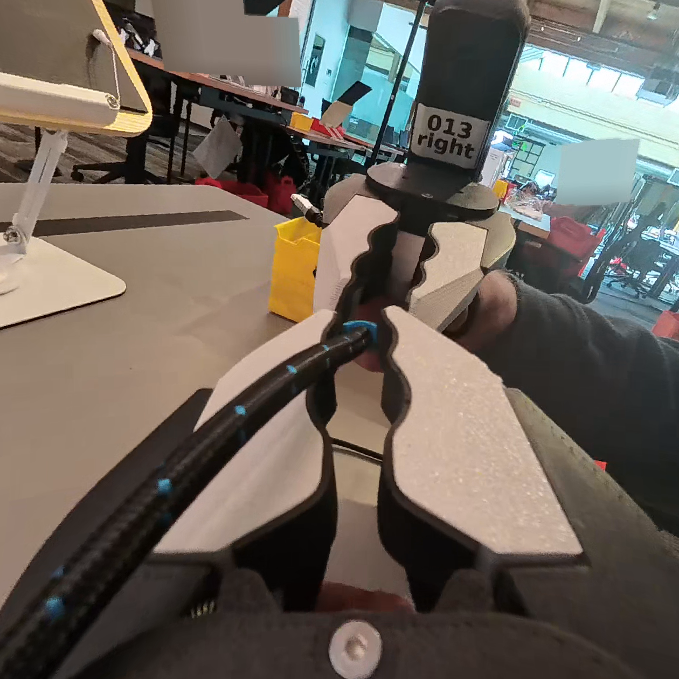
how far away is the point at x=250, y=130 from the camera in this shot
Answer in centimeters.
That's 336.1 centimeters.
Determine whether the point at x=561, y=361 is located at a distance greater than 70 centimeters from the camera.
No.
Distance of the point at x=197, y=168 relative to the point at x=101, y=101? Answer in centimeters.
Close to 429.4 centimeters.
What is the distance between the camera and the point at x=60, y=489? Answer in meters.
It's about 0.255 meters away.
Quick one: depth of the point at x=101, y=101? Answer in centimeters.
38.5 centimeters.
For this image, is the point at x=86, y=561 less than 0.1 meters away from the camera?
Yes.
